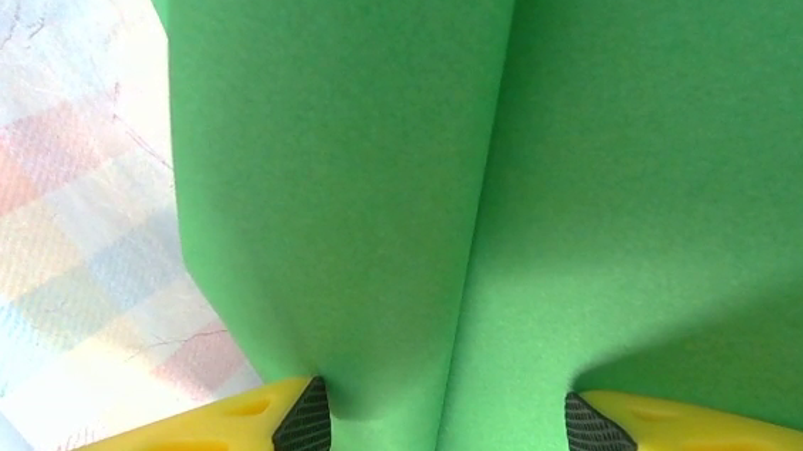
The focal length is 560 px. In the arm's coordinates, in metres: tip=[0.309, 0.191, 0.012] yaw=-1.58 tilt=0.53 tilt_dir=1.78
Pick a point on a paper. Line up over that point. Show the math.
Paper: pixel (569, 107)
Spot straight below the gripper: (466, 390)
Offset right in the image: about 0.012 m
Offset up in the image: about 0.053 m
Image right, in the arm's axes = (cos(yaw), sin(yaw)) = (cos(-1.58), sin(-1.58)) = (-0.009, -1.000)
Image up, in the arm's axes = (-sin(yaw), cos(yaw)) = (1.000, -0.009)
Move = offset right * image right + offset up * image up = 0.012 * (-0.009, -1.000) + 0.053 * (1.000, -0.009) = (0.053, -0.012) m
Target = tip + move = (0.309, 0.191) + (0.053, -0.012) = (0.362, 0.179) m
Distance to move = sqrt(0.053^2 + (-0.012)^2) = 0.054 m
Lined up before the move (within 0.02 m)? 0.054 >= 0.02, so no
